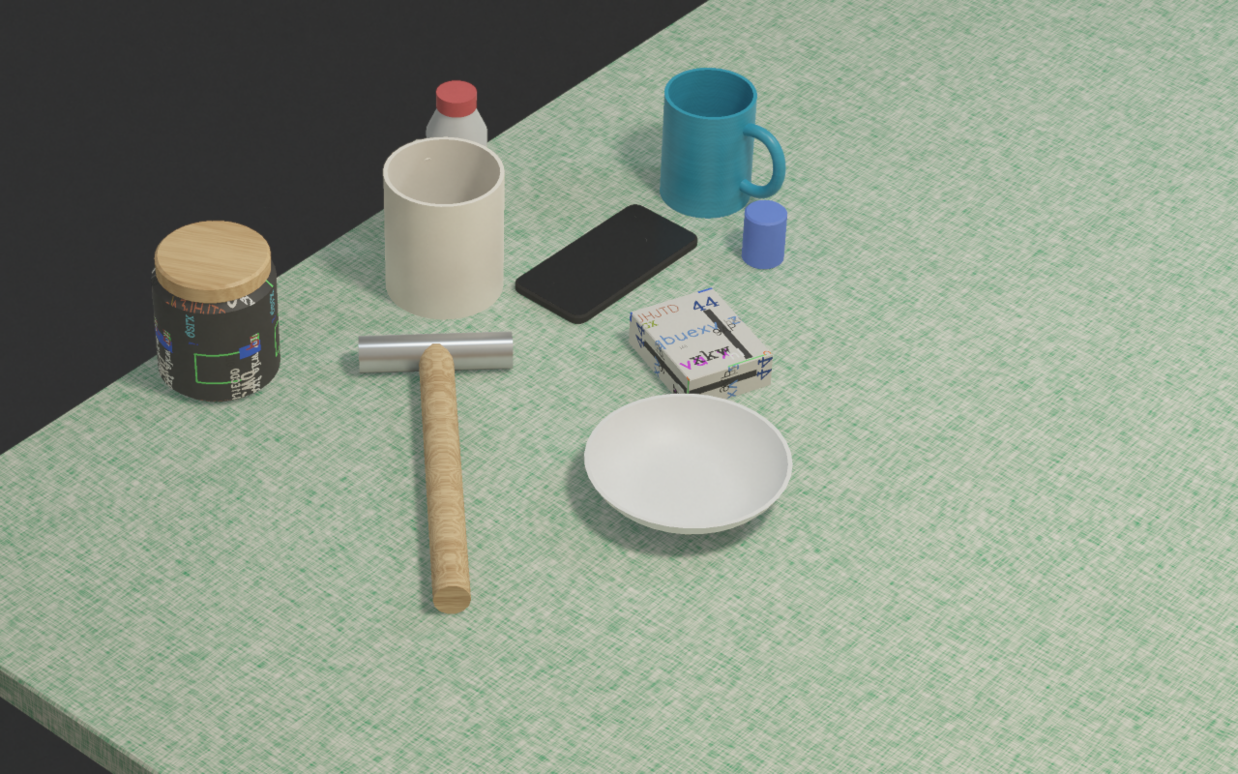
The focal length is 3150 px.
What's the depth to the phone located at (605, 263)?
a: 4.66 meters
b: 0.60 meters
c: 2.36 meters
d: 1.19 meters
c

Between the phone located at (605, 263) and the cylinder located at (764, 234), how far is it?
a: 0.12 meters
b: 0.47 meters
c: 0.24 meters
a

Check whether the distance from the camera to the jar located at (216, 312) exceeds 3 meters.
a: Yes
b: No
b

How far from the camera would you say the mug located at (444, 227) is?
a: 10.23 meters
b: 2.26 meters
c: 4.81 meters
b

